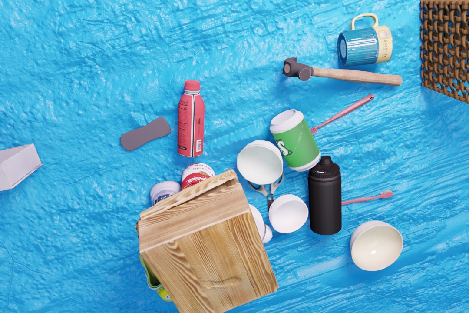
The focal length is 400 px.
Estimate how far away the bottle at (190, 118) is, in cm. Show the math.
Edges: (192, 79), (190, 157)
Physical size across the view ≈ 18.2 cm
Size in the image = √((192 − 190)² + (157 − 79)²) = 78 px
Distance = focal length × physical size ÷ size in the image = 400 × 18.2 ÷ 78 = 93.3 cm
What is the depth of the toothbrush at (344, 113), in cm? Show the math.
Edges: (311, 132), (373, 95)
Physical size across the view ≈ 18.4 cm
Size in the image = √((373 − 311)² + (132 − 95)²) = 72 px
Distance = focal length × physical size ÷ size in the image = 400 × 18.4 ÷ 72 = 102.2 cm
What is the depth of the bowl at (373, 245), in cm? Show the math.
Edges: (349, 245), (403, 245)
Physical size across the view ≈ 15.2 cm
Size in the image = 403 − 349 = 54 px
Distance = focal length × physical size ÷ size in the image = 400 × 15.2 ÷ 54 = 112.6 cm
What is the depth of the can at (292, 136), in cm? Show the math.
Edges: (281, 112), (308, 170)
Physical size across the view ≈ 15.7 cm
Size in the image = √((308 − 281)² + (170 − 112)²) = 64 px
Distance = focal length × physical size ÷ size in the image = 400 × 15.7 ÷ 64 = 98.1 cm
